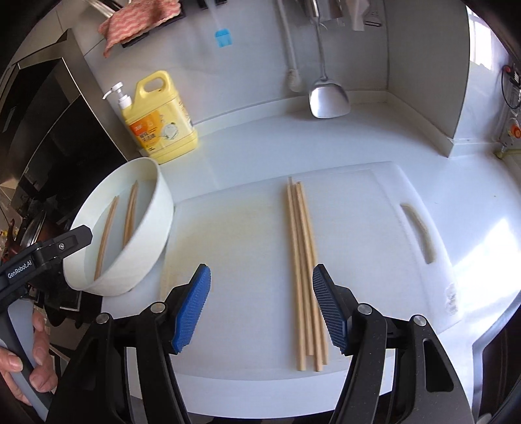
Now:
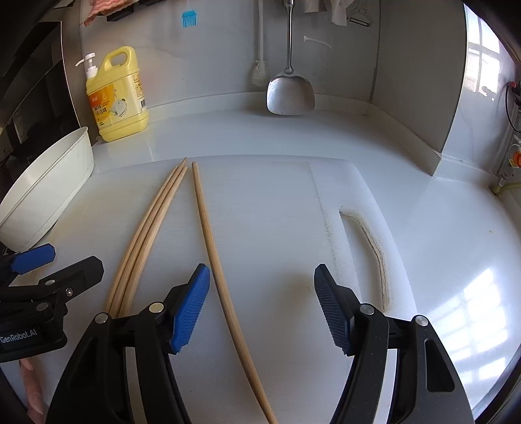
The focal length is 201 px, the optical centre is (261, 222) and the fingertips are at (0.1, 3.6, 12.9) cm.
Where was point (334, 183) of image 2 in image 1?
[391, 184]
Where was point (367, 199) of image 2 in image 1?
[411, 191]
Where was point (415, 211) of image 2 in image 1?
[441, 193]
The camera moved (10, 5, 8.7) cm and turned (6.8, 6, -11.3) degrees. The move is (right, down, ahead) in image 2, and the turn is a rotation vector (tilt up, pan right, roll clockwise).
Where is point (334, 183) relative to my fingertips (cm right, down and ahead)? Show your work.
In image 1: (391, 184)
Lens distortion: large, but it mostly cancels out here
Without the rotation = (391, 184) rotated by (-6.8, -6, 11.3) degrees = (364, 232)
Shift in y = 232 - 183 = 49 px
Pixels from centre = 232 - 222 = 10 px
Depth = (focal length × move down - pixels from centre × move ahead) / shift = (201 × 5 - 10 × 8.7) / 49 = (1005 - 87) / 49 = 918 / 49 = 18.7 cm
Right of the camera ≈ 7.1 cm
Down from the camera ≈ -3.8 cm
From the fingertips = (right, down, depth) - fingertips = (7.1, -3.8, 18.7) - (0.1, 3.6, 12.9) = (7.0, -7.4, 5.8) cm
Is that point where the fingertips would close? no
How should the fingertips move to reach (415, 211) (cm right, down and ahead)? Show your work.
In image 1: (441, 193)
Lens distortion: too large to triangulate
Estimated depth ≈ 17.9 cm
Right of the camera ≈ 17.6 cm
Down from the camera ≈ -1.3 cm
From the fingertips = (right, down, depth) - fingertips = (17.6, -1.3, 17.9) - (0.1, 3.6, 12.9) = (17.5, -4.9, 5.0) cm
Is that point where the fingertips would close? no
